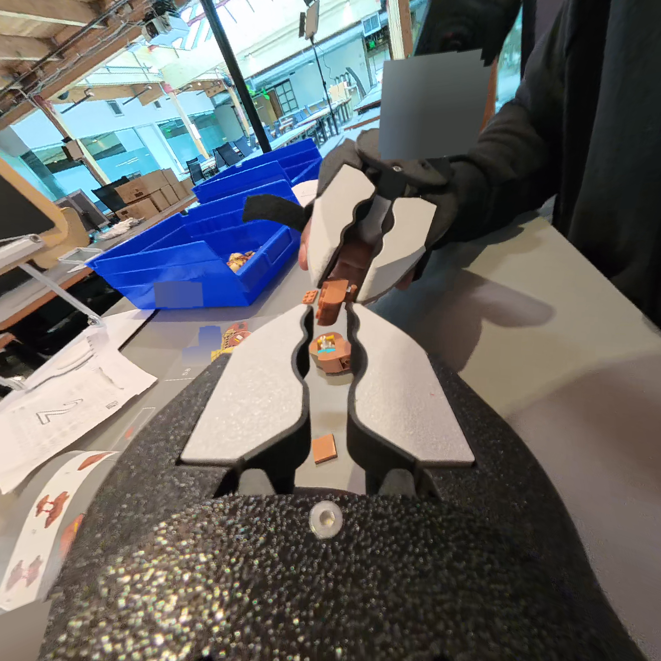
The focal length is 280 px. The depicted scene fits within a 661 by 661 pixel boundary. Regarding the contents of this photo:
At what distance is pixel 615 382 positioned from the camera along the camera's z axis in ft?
0.533

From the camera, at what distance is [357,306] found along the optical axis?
0.397ft

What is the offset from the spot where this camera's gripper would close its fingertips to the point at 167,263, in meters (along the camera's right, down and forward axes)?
(-0.214, -0.077, 0.222)

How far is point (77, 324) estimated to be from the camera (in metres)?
1.780

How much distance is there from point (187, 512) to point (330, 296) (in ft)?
0.343

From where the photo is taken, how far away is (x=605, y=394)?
0.160m

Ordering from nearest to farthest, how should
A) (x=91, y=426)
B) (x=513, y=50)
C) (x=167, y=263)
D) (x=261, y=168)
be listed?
1. (x=91, y=426)
2. (x=167, y=263)
3. (x=261, y=168)
4. (x=513, y=50)

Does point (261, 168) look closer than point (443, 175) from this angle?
No

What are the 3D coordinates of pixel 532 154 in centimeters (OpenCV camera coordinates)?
(20.9, -18.1, 28.6)

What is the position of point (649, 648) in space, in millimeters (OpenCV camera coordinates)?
(111, 110, 96)

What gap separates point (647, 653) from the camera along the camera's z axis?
95mm

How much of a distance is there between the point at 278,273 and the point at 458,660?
16.82 inches

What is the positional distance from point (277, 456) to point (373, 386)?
32mm

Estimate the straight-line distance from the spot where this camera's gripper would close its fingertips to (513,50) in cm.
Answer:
266.7

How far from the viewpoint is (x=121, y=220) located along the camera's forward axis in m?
2.344

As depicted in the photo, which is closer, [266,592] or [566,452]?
[266,592]

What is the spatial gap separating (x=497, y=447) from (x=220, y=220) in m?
0.590

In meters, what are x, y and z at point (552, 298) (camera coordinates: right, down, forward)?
(0.179, -0.026, 0.224)

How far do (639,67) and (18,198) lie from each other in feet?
2.354

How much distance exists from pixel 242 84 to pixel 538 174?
147.9cm

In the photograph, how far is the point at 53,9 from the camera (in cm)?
381.4

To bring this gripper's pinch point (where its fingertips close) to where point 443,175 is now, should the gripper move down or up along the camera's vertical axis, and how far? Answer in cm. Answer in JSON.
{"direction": "up", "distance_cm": 9.6}

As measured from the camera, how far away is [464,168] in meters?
0.277

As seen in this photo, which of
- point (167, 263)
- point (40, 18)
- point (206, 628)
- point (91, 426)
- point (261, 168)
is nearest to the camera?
point (206, 628)

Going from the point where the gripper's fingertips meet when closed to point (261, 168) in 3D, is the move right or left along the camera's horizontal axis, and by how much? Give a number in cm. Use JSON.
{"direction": "left", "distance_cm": 15.4}

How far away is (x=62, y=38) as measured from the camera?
4496 mm

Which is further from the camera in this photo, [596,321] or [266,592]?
[596,321]
